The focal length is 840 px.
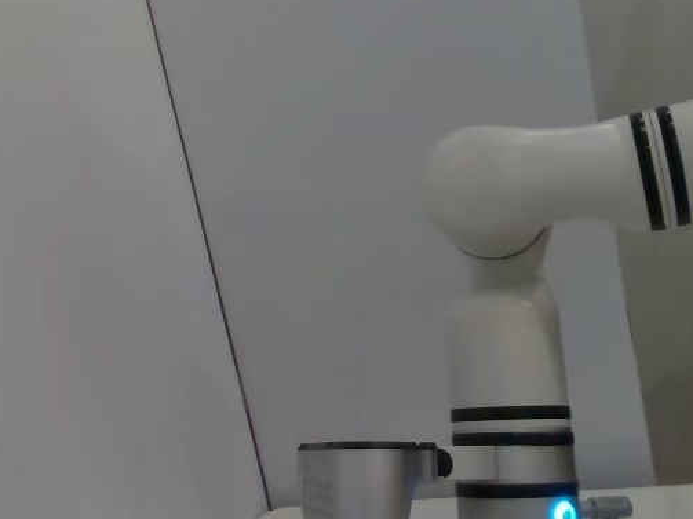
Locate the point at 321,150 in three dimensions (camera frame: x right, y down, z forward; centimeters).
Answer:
(-2.4, -10.6, 80.8)

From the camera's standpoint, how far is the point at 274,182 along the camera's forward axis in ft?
2.704

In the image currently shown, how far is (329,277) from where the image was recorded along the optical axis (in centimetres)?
83.7

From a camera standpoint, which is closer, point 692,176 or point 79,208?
point 692,176

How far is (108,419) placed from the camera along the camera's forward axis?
0.654m

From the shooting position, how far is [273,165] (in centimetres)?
82.1

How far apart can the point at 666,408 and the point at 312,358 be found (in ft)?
4.183

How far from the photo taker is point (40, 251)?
0.602m

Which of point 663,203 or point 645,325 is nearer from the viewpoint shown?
point 663,203

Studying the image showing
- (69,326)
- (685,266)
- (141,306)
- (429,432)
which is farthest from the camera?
(685,266)

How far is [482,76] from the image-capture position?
76.5 cm

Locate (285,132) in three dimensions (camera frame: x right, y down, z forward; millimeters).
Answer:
(-59, -123, 810)

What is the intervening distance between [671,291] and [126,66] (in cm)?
140.7

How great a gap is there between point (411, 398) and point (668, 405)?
1224 mm

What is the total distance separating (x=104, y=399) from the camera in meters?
0.652

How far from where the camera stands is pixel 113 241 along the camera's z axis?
0.694 metres

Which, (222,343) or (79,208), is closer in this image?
(79,208)

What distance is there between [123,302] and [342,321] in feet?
0.777

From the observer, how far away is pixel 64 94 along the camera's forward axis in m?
0.653

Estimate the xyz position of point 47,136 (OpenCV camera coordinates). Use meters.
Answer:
(-0.225, -0.092, 0.627)

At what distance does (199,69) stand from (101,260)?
0.237 meters

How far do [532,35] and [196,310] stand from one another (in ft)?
1.331

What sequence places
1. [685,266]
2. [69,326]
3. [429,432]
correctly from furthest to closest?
[685,266]
[429,432]
[69,326]
